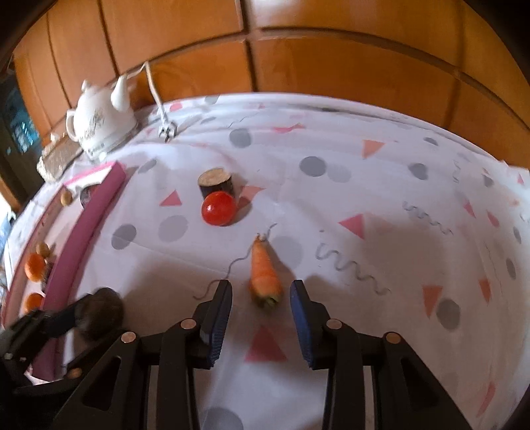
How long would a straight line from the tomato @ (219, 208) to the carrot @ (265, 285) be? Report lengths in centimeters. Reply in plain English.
The distance from the tomato @ (219, 208) to the carrot @ (265, 285) is 7.4 cm.
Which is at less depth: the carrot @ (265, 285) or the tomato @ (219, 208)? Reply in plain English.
Comparing how far the carrot @ (265, 285) and the tomato @ (219, 208) are from the camera, the nearer is the carrot.
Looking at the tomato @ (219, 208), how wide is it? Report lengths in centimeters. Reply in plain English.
The tomato @ (219, 208) is approximately 2.9 cm in width.
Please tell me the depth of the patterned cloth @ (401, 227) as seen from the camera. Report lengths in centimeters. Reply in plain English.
From the viewpoint of this photo, the patterned cloth @ (401, 227) is 15.6 cm away.
